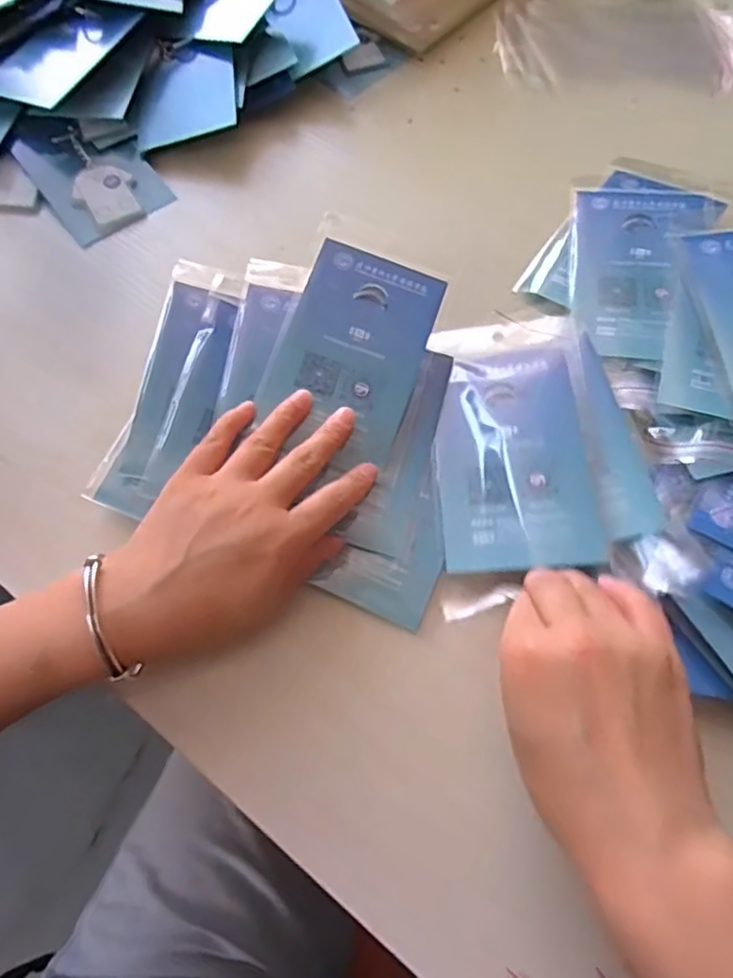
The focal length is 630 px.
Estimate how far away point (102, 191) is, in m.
0.470
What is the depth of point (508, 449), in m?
0.354
